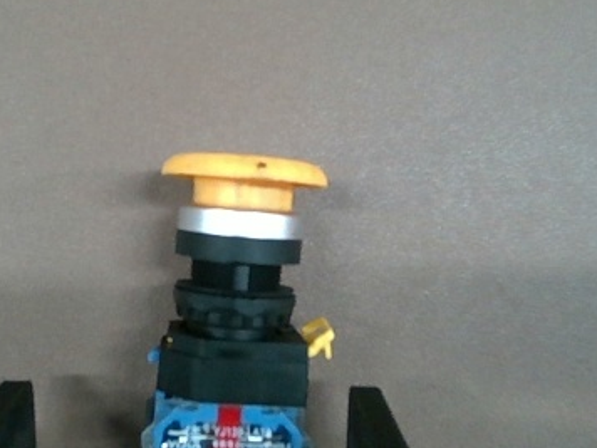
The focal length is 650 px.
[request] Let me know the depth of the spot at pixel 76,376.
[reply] about 16.0 centimetres
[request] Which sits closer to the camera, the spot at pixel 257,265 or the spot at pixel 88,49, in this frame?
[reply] the spot at pixel 257,265
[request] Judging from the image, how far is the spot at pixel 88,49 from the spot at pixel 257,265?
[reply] about 7.5 centimetres
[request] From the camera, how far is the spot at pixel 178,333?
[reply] about 13.9 centimetres
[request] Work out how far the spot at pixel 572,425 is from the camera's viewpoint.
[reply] about 18.2 centimetres
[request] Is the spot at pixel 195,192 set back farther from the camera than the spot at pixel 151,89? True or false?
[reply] false
